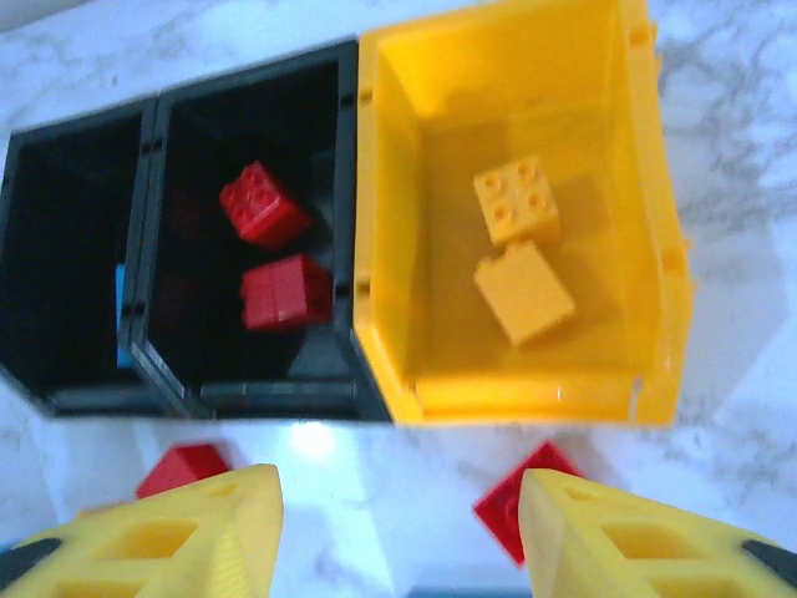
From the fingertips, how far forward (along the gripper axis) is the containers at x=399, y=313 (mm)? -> 130
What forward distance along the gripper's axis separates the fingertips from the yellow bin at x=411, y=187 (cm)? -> 18.6
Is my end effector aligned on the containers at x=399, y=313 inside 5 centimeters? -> yes
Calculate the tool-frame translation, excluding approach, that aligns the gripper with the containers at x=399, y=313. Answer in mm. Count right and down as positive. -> [-2, 25]
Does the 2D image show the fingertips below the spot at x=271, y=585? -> no
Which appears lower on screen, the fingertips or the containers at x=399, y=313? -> the fingertips
